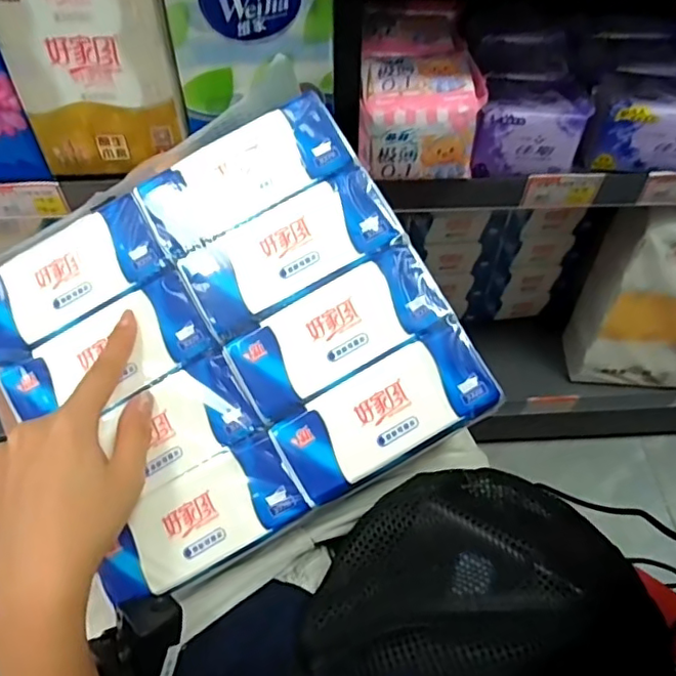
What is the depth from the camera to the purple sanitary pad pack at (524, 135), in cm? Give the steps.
Edges: (476, 128), (585, 128)
Physical span across the view ≈ 10.4 cm
Apparent span = 585 - 476 = 109 px
Focal length ≈ 600 px
Distance from the camera = focal length * physical span / apparent span = 600 * 10.4 / 109 = 57.2 cm
